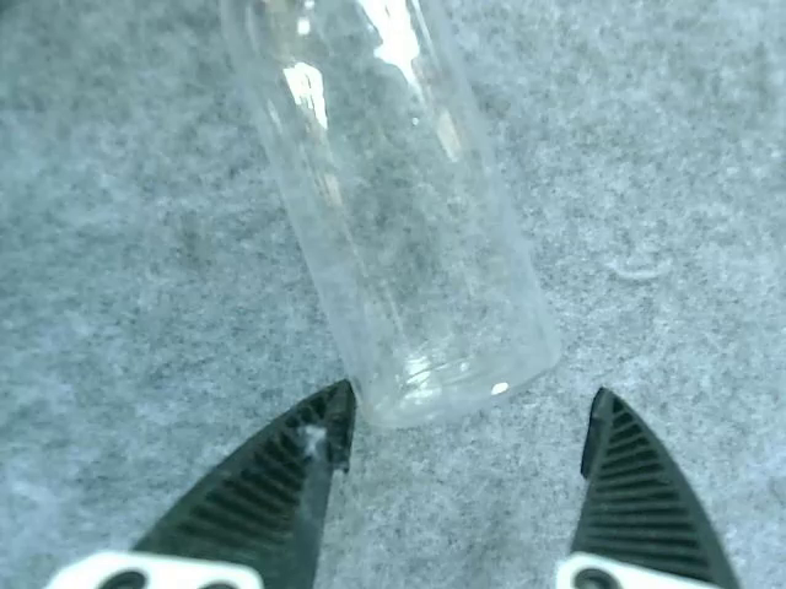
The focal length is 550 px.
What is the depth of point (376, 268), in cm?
12.9
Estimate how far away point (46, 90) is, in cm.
11.4
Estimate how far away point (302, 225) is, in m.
0.125
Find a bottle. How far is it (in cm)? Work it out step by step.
Pixel: (366, 115)
Edge pixels: (292, 223), (490, 154)
Size in pixels = sqrt((490 - 292)**2 + (223 - 154)**2) = 210 px
Physical size ~ 5.1 cm
Distance from the camera = focal length * physical size / size in pixels = 550 * 5.1 / 210 = 13.4 cm
